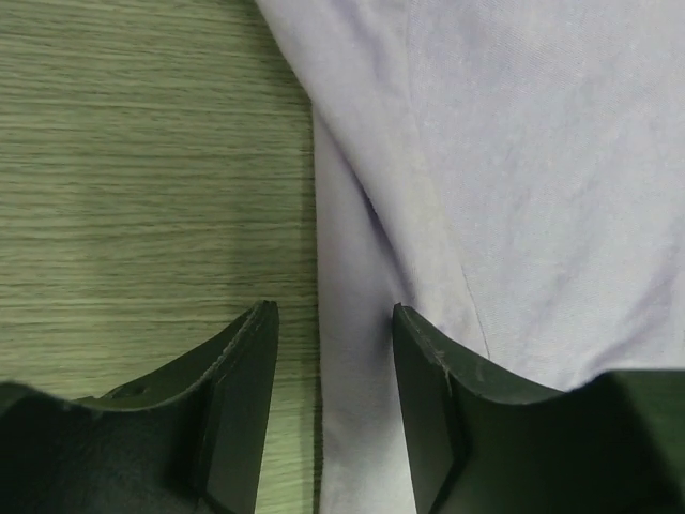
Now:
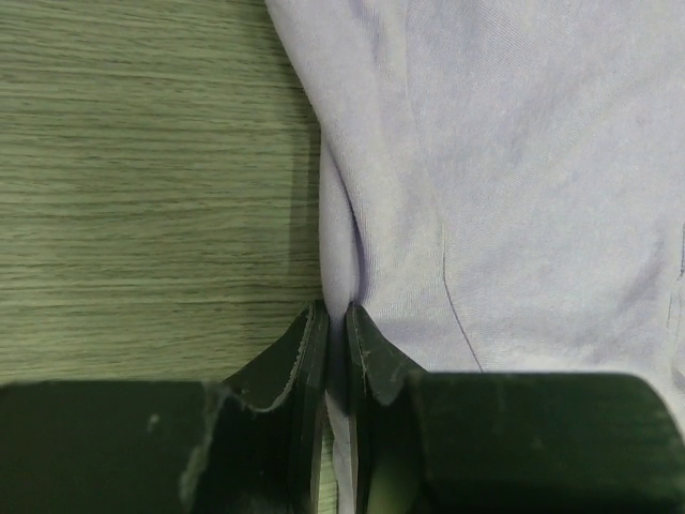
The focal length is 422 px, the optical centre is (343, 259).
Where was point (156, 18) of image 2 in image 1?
[134, 51]
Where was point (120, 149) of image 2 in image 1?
[98, 175]
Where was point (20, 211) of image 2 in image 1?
[4, 234]
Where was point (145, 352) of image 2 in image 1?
[120, 368]
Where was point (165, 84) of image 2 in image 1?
[141, 113]
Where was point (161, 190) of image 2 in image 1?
[136, 213]
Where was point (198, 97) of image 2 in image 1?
[173, 125]
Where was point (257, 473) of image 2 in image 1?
on the gripper
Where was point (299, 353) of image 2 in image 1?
on the gripper
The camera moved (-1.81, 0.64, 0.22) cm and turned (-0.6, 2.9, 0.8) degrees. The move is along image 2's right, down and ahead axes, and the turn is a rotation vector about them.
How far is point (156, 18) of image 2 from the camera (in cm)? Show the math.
Same point in image 1: (134, 51)
Lens distortion: small
Corrected for the turn = (134, 51) rotated by (0.6, -2.9, -0.8) degrees = (102, 43)
Shift in x = 102 − 156 = -54 px
Pixels from centre = 102 − 343 = -241 px
Depth = (focal length × move right − pixels from centre × move ahead) ÷ shift = (422 × (-1.81) − (-241) × 0.22) ÷ (-54) = (-763.82 − (-53.02)) ÷ (-54) = -710.8 ÷ (-54) = 13.2 cm
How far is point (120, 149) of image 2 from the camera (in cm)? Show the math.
Same point in image 1: (98, 175)
Lens distortion: small
Corrected for the turn = (98, 175) rotated by (0.6, -2.9, -0.8) degrees = (67, 171)
Shift in x = 67 − 120 = -53 px
Pixels from centre = 67 − 343 = -276 px
Depth = (focal length × move right − pixels from centre × move ahead) ÷ shift = (422 × (-1.81) − (-276) × 0.22) ÷ (-53) = (-763.82 − (-60.72)) ÷ (-53) = -703.1 ÷ (-53) = 13.3 cm
